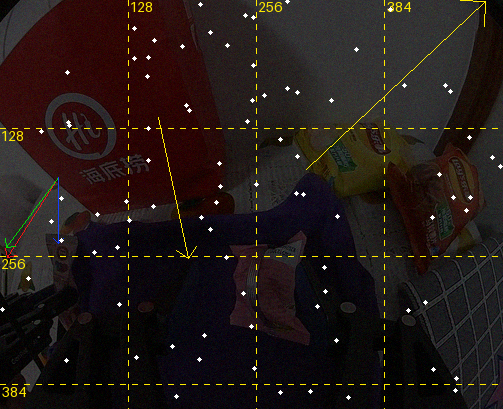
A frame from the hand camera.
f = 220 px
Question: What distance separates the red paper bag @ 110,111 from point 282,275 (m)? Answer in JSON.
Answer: {"value_m": 0.192}

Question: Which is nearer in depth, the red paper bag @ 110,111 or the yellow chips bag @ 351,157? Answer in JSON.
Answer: {"value": "red paper bag"}

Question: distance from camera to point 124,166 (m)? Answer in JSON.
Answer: {"value_m": 0.196}

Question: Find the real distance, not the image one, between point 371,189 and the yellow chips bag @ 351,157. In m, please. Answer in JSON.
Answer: {"value_m": 0.053}

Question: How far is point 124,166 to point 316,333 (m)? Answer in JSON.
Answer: {"value_m": 0.221}

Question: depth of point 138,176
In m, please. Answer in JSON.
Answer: {"value_m": 0.213}

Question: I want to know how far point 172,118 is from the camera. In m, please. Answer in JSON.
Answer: {"value_m": 0.161}

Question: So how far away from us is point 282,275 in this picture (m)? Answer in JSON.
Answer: {"value_m": 0.156}

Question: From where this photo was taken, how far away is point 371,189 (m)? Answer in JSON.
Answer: {"value_m": 0.240}

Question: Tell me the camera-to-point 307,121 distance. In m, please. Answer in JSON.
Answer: {"value_m": 0.311}

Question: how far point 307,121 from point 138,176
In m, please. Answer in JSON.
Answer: {"value_m": 0.252}

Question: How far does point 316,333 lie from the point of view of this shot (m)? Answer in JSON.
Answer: {"value_m": 0.075}

